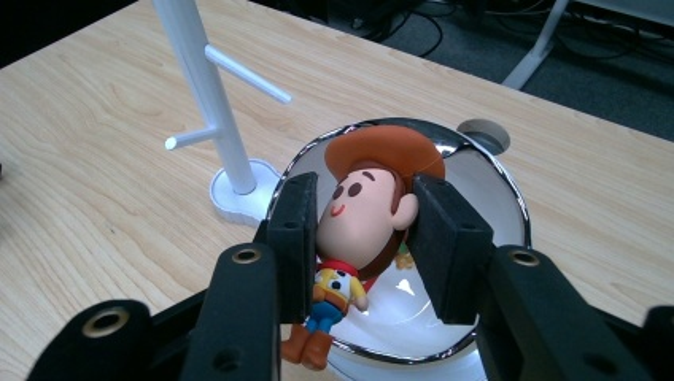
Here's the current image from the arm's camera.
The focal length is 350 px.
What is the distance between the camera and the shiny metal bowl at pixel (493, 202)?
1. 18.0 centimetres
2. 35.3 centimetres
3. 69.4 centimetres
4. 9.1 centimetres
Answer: 1
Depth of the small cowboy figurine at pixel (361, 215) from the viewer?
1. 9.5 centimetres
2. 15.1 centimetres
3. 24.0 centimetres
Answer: 1
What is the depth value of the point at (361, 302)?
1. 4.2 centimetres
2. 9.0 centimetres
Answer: 2
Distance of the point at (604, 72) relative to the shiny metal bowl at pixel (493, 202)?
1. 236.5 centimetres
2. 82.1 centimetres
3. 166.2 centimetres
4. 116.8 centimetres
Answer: 3
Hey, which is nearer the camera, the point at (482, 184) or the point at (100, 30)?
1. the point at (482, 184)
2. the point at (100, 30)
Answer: 1
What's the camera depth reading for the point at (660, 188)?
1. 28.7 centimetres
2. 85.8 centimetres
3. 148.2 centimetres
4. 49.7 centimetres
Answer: 1
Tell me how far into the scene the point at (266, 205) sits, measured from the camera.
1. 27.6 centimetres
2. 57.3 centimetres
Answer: 1
